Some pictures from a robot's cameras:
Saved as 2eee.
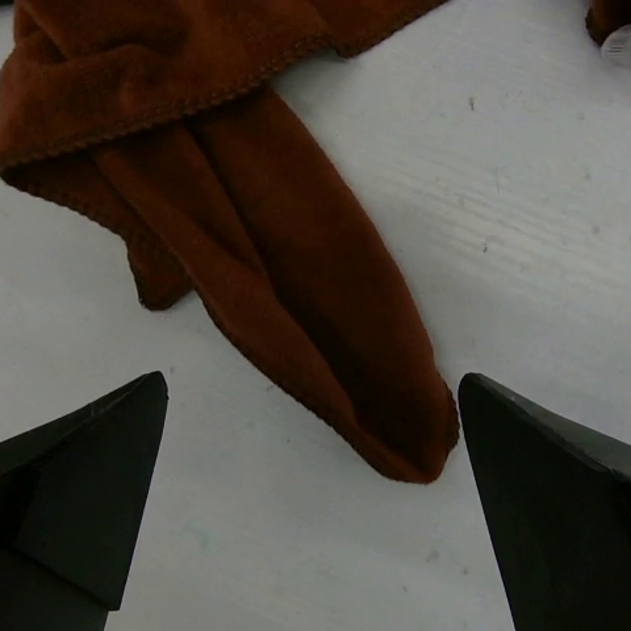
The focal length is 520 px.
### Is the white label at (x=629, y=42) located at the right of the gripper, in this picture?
Yes

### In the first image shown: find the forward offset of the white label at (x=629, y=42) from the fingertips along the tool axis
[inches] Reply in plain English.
Moving straight along its axis, the tool tip reaches the level of the white label at (x=629, y=42) after 3.6 inches.

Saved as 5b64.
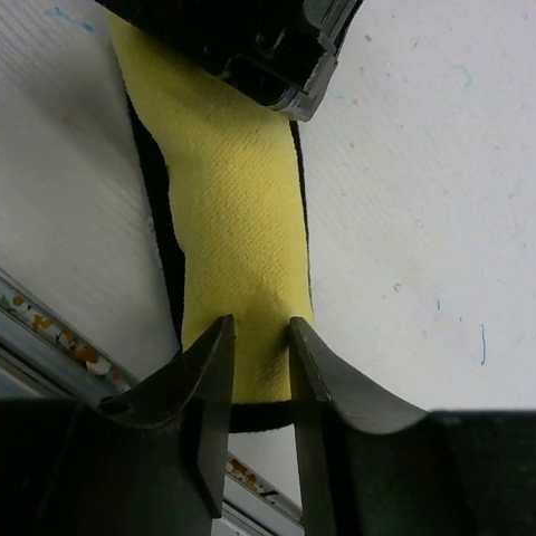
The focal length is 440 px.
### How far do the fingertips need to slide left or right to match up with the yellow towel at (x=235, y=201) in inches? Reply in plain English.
The side-to-side move that centers the gripper on the yellow towel at (x=235, y=201) is 0.3 inches to the left.

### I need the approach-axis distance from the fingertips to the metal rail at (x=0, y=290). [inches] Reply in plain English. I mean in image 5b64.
For the fingertips to be even with the metal rail at (x=0, y=290), the arm must advance 0.5 inches.

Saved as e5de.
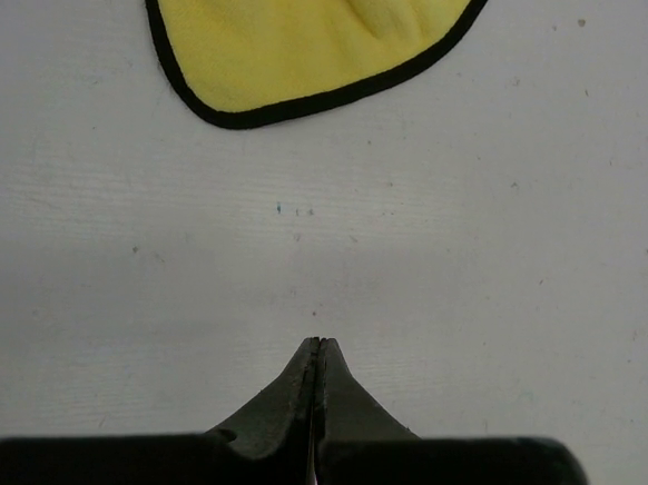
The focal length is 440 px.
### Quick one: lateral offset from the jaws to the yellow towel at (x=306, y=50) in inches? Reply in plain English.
Laterally, the yellow towel at (x=306, y=50) lies away from the gripper tips by 0.5 inches to the left.

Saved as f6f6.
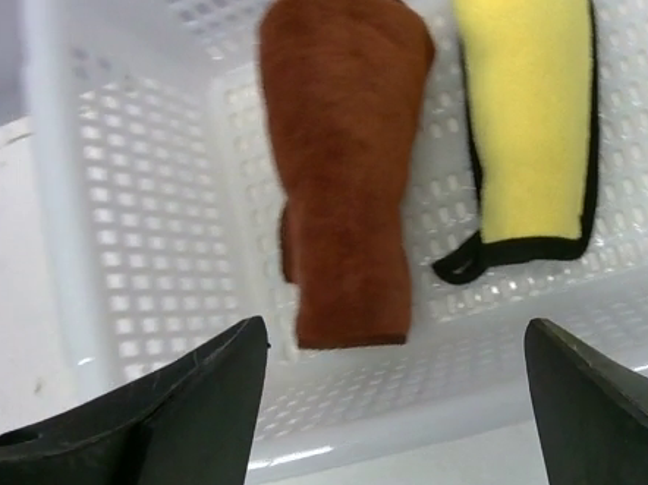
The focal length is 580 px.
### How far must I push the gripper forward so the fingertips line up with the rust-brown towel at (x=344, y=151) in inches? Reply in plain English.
The rust-brown towel at (x=344, y=151) lies ahead of the gripper tips, along the gripper axis, by 4.9 inches.

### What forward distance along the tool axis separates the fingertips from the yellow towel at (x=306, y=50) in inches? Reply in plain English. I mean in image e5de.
The remaining forward travel before the fingers are even with the yellow towel at (x=306, y=50) is 6.6 inches.

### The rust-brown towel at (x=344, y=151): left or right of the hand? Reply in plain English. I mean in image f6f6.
The rust-brown towel at (x=344, y=151) is positioned to the gripper's left.

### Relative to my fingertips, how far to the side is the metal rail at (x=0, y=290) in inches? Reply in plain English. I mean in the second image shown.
The sideways correction needed to align the end effector with the metal rail at (x=0, y=290) is 3.7 inches to the left.

